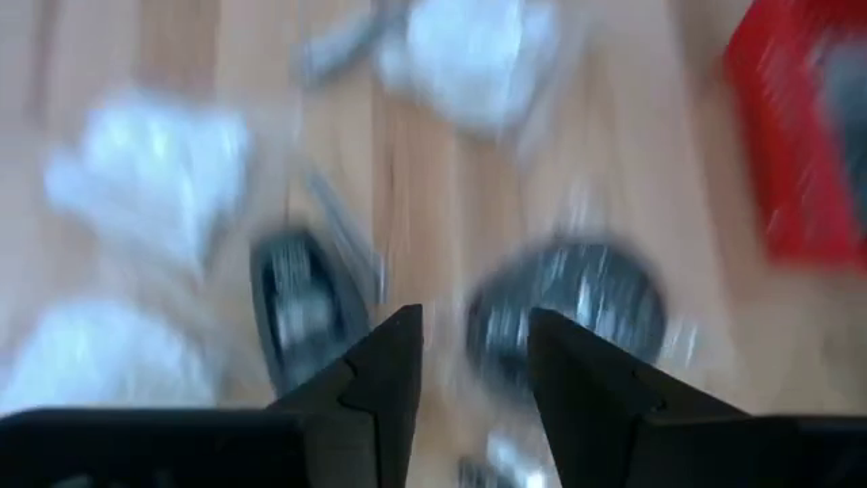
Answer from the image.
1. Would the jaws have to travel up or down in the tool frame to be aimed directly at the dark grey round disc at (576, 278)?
Down.
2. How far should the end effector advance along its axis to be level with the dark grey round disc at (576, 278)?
9.5cm.
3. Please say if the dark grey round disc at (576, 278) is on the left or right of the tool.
Right.
